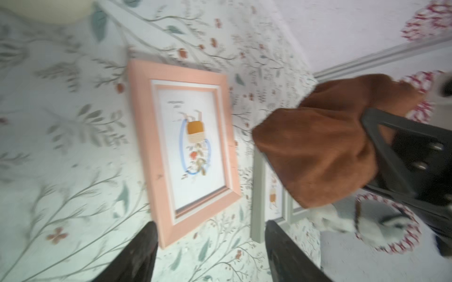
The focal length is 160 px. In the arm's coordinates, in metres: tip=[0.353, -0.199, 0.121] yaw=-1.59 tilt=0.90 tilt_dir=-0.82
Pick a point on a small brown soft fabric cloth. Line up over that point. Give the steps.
Small brown soft fabric cloth: at (314, 143)
Going straight down, the gripper lands at: (152, 198)
Error right in the picture ≈ 0.094 m
Error up in the picture ≈ 0.052 m
Picture right, in the arm's axes = (cos(yaw), sin(yaw)) = (cos(-1.59), sin(-1.59)) = (-0.019, -1.000)
Picture up, in the arm's axes = (-sin(yaw), cos(yaw)) = (1.000, -0.019)
Move = error right * picture right + error up * picture up = 0.094 * (-0.019, -1.000) + 0.052 * (1.000, -0.019) = (0.050, -0.095) m
Target = tip + move = (0.353, -0.199) + (0.050, -0.095) = (0.403, -0.294) m
Distance to move = sqrt(0.050^2 + (-0.095)^2) = 0.107 m
Lined up already (within 0.02 m)? 0.107 >= 0.02, so no
